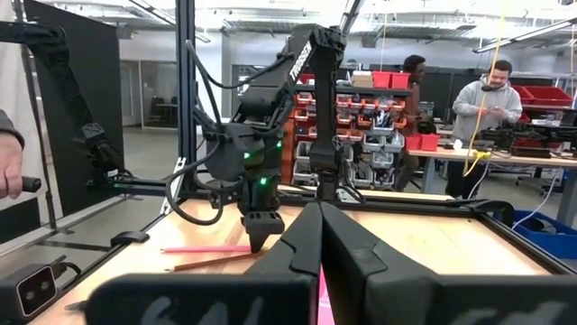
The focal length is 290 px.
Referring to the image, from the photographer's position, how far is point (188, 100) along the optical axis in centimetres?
69.1

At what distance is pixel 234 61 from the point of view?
4731 mm

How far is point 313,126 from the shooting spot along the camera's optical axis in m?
2.278

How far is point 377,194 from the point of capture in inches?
31.53

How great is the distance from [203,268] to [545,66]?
586.4cm

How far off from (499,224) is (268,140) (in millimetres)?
549

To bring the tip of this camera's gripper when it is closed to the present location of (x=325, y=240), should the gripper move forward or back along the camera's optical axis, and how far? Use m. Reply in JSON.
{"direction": "back", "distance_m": 0.024}

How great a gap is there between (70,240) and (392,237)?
2.398 m

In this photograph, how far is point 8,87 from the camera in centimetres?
184.1

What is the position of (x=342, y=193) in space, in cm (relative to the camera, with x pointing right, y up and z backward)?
(13.5, -7.8, -75.9)

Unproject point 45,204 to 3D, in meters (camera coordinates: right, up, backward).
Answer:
(-1.829, -0.306, -2.163)

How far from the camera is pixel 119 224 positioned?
2.404 meters

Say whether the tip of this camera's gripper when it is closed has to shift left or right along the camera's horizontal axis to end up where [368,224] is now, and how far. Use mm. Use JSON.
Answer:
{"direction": "right", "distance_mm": 160}

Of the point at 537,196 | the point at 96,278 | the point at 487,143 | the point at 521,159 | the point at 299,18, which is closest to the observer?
the point at 96,278

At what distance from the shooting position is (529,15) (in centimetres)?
404.7

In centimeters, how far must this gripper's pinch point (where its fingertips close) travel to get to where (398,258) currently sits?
4.7

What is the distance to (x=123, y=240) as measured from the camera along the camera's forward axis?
50.9 cm

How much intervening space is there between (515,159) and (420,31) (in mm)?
3061

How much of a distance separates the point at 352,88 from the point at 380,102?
0.232m

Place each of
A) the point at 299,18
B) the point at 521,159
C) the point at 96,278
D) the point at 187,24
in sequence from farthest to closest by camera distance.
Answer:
the point at 299,18, the point at 521,159, the point at 187,24, the point at 96,278

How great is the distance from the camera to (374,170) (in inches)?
88.52

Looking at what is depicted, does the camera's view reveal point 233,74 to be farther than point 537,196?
Yes

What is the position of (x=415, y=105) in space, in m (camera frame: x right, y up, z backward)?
(0.928, 0.432, -2.163)

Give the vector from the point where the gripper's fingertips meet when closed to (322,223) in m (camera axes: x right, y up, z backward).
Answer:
(-0.001, 0.001, 0.023)

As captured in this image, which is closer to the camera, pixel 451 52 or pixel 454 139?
pixel 454 139

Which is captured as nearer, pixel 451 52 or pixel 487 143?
pixel 487 143

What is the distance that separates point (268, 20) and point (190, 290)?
4993 millimetres
